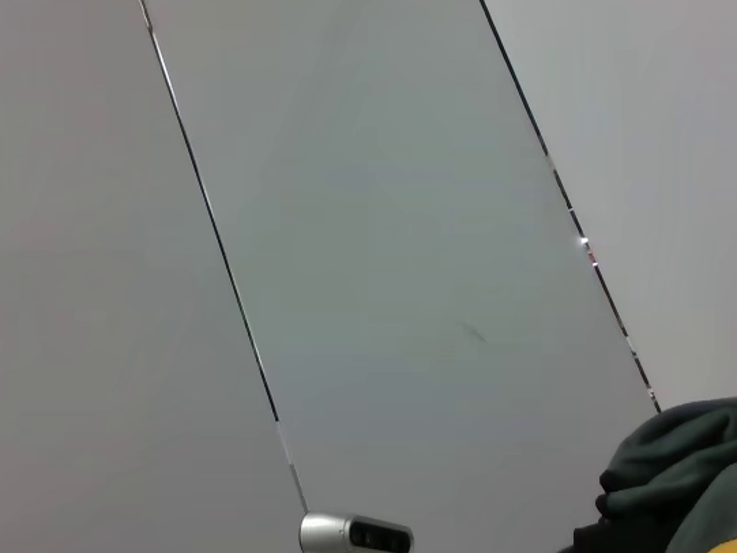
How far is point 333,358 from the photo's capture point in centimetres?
86.0

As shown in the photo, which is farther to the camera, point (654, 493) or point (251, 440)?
point (251, 440)

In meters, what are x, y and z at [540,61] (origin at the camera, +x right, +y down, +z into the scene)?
(0.204, -0.255, 0.987)

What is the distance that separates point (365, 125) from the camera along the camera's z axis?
96.1 centimetres

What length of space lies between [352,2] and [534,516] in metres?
0.634

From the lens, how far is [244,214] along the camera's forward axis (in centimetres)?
89.4

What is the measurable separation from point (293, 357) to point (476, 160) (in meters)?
0.326

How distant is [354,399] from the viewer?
2.788 feet

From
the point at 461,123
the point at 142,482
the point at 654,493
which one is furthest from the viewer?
the point at 461,123

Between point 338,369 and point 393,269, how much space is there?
0.131m

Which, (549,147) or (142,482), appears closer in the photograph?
(142,482)

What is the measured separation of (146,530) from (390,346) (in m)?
0.300

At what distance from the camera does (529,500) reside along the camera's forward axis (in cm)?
85.0

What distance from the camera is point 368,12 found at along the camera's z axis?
3.325 feet

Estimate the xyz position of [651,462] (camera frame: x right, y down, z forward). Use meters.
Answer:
(0.216, 0.142, 0.629)

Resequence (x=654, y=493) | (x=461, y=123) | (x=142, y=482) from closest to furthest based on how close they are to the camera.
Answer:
(x=654, y=493) → (x=142, y=482) → (x=461, y=123)

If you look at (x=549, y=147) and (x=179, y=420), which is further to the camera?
(x=549, y=147)

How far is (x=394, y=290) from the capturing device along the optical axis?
0.900 metres

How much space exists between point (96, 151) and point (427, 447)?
0.465m

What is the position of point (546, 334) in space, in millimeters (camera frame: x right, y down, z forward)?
(199, 65, 918)

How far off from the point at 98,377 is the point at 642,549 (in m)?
0.515

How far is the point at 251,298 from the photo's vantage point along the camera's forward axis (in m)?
0.864

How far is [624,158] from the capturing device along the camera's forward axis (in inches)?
35.25
